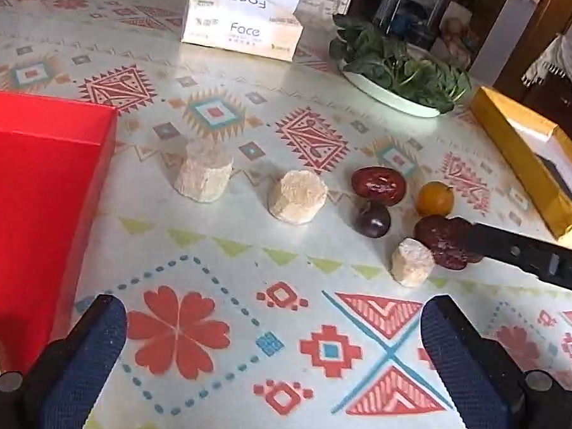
[request] Check whether the width of the pale round chunk at [298, 195] is under 3 inches.
[reply] yep
[request] Which would the camera see as farther away: the smaller orange fruit at [435, 198] or the pale round chunk at [298, 195]?
[reply] smaller orange fruit
